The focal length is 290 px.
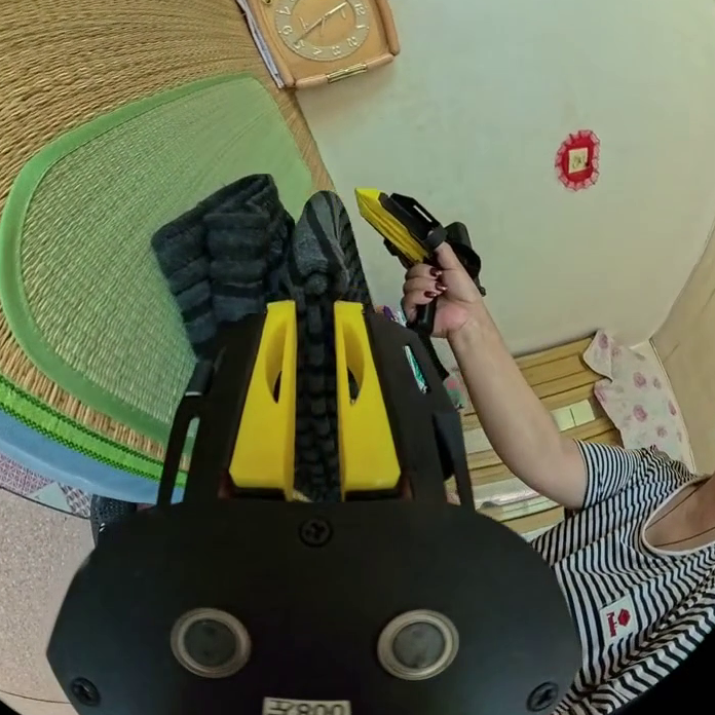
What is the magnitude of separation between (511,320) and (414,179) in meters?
1.394

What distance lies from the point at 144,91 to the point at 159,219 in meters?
0.185

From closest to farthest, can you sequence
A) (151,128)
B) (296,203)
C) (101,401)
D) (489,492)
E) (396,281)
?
(101,401)
(151,128)
(296,203)
(396,281)
(489,492)

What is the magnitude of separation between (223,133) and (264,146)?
0.182 m

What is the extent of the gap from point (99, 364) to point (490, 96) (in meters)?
1.475

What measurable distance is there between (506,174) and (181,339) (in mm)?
1520

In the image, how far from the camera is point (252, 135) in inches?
18.23

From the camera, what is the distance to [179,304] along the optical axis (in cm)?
23.6

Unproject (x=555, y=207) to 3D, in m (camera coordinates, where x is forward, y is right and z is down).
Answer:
(1.254, 1.124, -0.762)

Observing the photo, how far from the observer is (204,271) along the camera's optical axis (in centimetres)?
23.3

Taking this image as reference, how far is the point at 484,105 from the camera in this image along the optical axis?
0.856 metres

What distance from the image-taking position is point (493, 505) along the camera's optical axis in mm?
2072

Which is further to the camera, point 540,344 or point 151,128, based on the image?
point 540,344

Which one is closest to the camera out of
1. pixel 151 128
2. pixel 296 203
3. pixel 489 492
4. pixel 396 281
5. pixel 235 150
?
pixel 151 128

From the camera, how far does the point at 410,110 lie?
2.920 feet

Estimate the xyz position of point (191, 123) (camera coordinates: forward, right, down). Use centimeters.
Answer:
(27.9, -23.2, -33.4)

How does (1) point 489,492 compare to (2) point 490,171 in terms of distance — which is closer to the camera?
(2) point 490,171

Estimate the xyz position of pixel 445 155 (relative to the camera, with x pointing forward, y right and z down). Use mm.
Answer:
(1058, 425, -870)

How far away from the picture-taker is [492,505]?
6.802 feet

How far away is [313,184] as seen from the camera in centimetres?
84.0

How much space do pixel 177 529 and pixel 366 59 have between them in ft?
4.145

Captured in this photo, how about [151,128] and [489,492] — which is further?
[489,492]

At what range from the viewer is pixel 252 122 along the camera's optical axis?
468mm
